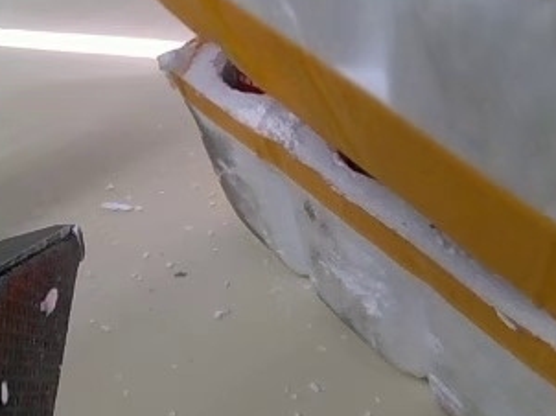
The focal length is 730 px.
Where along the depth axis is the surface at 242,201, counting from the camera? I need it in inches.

It's roughly 14.5 in from the lens.

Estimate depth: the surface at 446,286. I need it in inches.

Estimated at 8.6 in.

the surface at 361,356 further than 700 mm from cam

No

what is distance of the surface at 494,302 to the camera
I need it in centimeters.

The surface at 494,302 sits about 20.0 cm away.

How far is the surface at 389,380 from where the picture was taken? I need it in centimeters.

Estimated at 31.2 cm.

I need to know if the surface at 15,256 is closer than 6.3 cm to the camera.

No

